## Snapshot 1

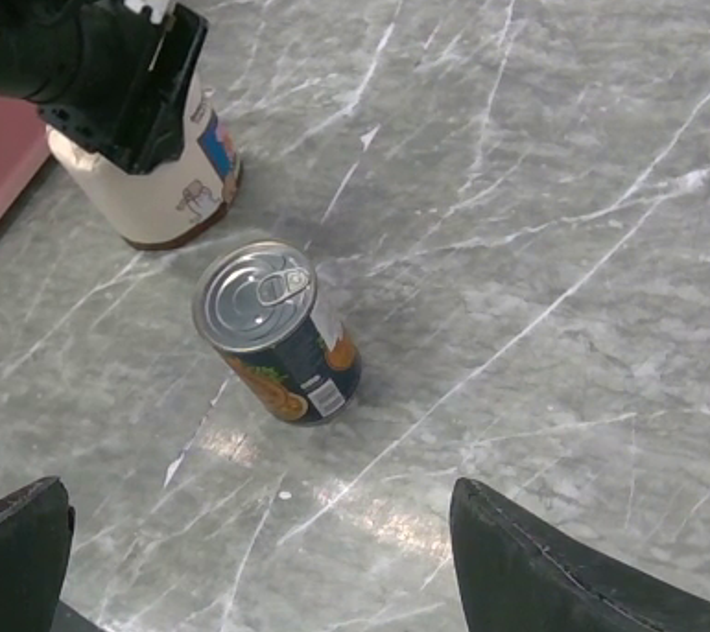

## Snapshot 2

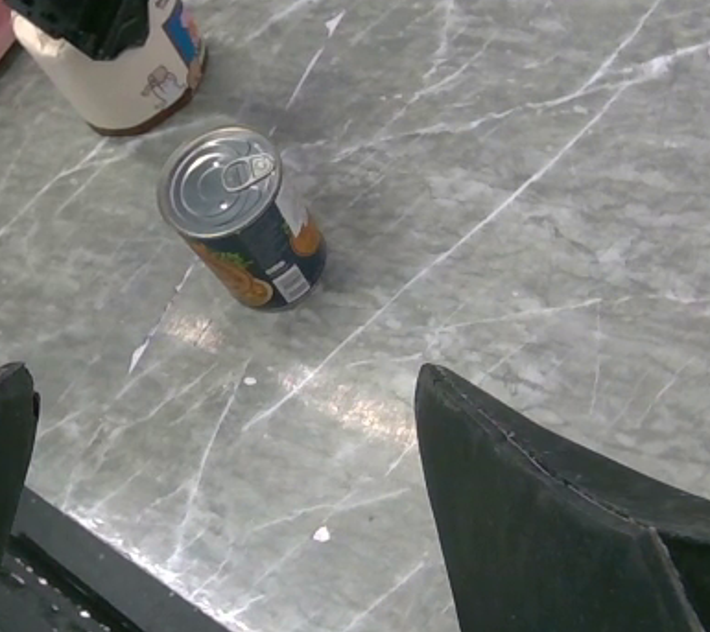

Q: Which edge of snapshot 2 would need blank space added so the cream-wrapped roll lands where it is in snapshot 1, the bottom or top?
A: Top
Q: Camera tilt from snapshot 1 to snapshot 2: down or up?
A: Down
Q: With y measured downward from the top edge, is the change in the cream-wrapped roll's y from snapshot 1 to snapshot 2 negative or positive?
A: Negative
